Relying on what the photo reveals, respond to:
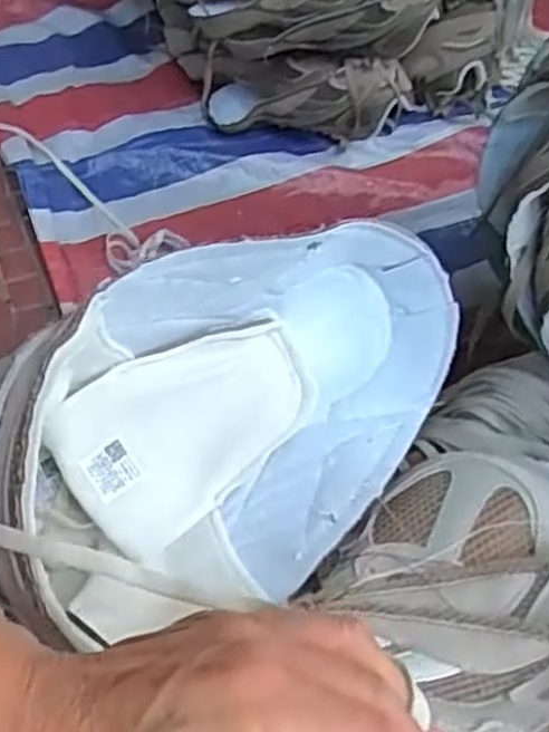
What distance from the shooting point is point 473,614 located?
0.366m

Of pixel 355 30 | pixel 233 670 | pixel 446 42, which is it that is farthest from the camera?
pixel 446 42

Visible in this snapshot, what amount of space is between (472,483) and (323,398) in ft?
0.281

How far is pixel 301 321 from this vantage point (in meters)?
0.449

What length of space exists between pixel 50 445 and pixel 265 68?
2.122ft

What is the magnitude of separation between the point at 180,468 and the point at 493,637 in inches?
6.47

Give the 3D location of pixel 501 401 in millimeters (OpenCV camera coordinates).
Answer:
(133, 20, 522)

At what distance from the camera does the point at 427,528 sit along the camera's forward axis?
0.410 metres

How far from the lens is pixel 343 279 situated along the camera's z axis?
452 millimetres

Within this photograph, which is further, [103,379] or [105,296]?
[103,379]

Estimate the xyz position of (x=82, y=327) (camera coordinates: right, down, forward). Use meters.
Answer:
(-0.083, -0.017, 0.348)

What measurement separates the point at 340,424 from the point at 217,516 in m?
0.082

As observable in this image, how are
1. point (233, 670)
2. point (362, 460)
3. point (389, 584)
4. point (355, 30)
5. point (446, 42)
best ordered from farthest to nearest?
point (446, 42) → point (355, 30) → point (362, 460) → point (389, 584) → point (233, 670)

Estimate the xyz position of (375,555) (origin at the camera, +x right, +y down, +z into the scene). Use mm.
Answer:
(45, 88, 406)

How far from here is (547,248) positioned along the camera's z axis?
1.599 ft

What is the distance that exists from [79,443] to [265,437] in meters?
0.097

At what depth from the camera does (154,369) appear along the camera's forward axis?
0.425 m

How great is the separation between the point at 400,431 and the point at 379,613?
0.108 metres

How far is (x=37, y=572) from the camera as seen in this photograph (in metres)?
0.321

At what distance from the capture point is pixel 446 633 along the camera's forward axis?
0.353 metres

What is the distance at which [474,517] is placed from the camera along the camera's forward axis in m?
0.408

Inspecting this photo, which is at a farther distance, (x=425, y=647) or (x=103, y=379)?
(x=103, y=379)

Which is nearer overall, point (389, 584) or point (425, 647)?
point (425, 647)
